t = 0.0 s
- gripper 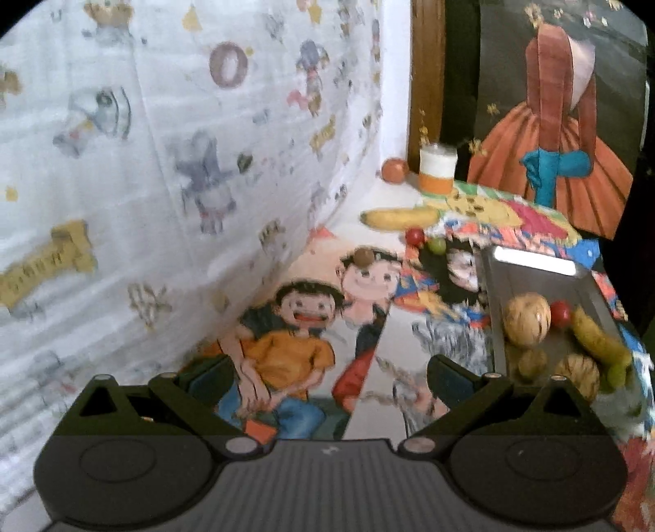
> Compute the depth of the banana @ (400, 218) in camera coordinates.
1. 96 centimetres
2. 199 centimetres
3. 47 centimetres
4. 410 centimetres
3
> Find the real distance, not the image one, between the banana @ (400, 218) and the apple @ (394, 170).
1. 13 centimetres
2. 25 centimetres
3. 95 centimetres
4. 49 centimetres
2
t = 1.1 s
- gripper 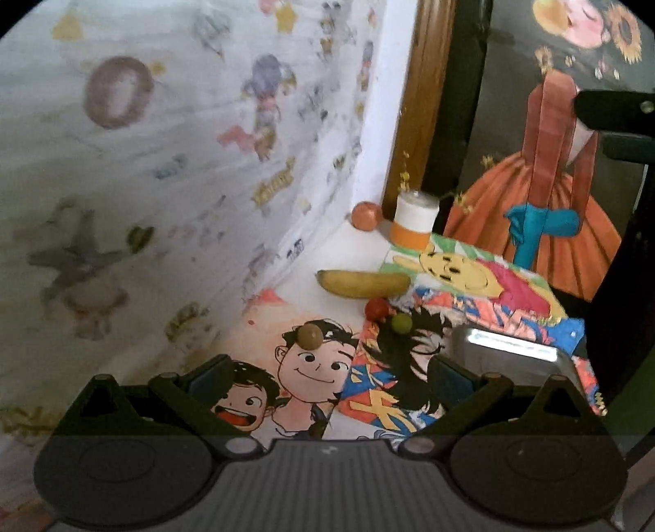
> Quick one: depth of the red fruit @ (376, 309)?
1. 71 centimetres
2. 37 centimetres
2
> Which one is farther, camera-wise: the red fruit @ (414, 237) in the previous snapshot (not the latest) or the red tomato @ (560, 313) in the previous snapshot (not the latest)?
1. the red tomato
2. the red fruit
2
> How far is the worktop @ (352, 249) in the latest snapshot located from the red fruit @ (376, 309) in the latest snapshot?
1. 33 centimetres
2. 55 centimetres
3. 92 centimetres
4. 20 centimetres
4
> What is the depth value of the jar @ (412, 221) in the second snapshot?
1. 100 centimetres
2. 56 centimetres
2
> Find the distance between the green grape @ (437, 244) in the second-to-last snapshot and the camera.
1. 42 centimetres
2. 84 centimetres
1
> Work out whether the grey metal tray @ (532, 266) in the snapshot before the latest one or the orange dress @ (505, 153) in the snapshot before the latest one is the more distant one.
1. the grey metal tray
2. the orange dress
2
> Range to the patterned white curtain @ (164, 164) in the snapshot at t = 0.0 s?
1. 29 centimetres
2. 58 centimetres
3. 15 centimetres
3
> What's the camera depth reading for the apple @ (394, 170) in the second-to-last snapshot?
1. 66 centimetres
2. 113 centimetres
1
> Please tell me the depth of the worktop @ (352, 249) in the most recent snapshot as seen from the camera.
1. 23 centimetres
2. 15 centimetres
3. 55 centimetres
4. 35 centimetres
3
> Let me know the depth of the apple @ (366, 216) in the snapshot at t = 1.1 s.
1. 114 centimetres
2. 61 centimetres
2
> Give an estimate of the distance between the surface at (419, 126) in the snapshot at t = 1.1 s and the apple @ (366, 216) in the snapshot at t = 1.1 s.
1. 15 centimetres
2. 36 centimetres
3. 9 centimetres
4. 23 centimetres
4
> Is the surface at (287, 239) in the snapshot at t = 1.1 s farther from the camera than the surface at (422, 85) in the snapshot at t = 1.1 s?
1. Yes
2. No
2
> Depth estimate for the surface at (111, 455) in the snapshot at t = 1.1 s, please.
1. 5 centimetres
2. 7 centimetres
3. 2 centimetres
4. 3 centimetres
1
